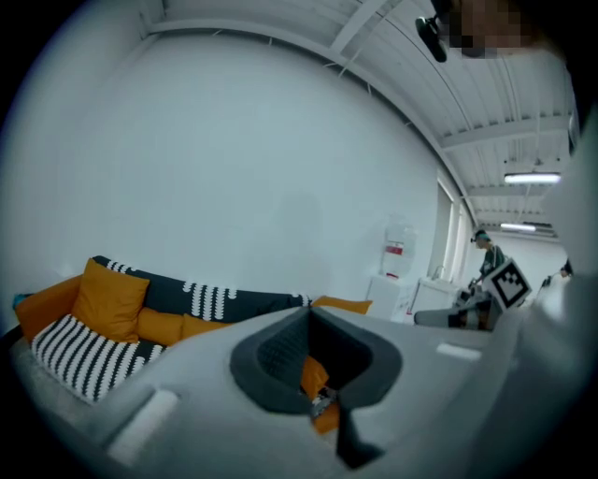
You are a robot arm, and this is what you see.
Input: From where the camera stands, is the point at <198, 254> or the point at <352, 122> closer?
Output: point at <198, 254>
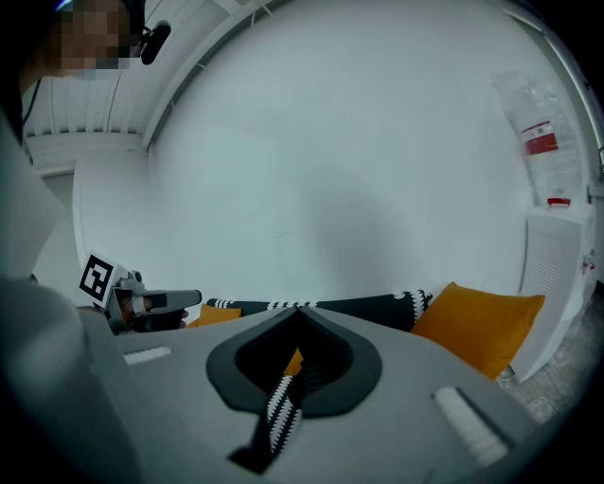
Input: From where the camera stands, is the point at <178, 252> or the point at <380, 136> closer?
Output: point at <380, 136>
